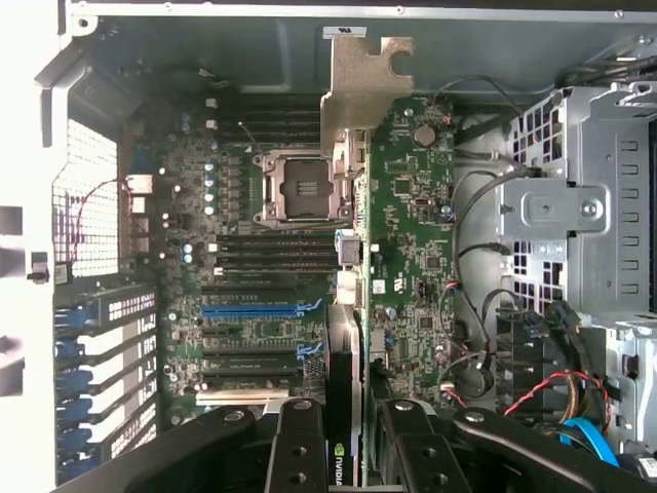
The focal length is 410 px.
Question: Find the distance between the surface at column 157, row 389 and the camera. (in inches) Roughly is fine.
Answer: I'd estimate 15 inches.

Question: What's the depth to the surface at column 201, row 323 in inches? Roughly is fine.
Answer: 15 inches, roughly.

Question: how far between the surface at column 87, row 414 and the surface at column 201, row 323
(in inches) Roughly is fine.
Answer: I get 5 inches.

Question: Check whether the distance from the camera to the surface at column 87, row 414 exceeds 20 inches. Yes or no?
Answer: No

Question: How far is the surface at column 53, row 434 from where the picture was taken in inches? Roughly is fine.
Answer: That's 9 inches.

